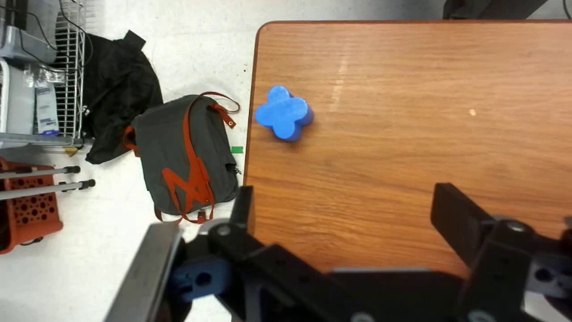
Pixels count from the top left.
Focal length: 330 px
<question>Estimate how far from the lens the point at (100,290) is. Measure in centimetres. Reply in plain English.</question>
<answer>121.3 centimetres from the camera.</answer>
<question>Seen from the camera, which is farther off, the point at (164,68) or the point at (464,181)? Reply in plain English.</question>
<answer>Looks like the point at (164,68).</answer>
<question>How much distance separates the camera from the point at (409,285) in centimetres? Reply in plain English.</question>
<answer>Estimated at 9.0 centimetres.</answer>
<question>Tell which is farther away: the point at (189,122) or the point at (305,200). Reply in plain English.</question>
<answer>I'd go with the point at (189,122).</answer>
